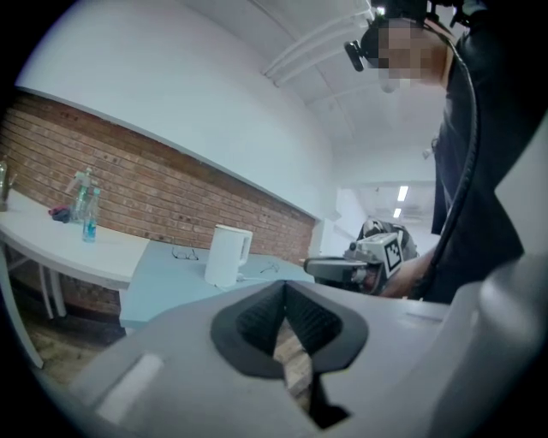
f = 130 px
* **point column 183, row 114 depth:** 0.65 meters
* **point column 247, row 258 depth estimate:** 1.06 meters
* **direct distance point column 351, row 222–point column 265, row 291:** 4.21 meters
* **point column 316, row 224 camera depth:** 2.26 meters
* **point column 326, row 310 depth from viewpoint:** 0.06 meters
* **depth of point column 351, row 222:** 3.64 meters
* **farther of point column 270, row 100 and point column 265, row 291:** point column 270, row 100
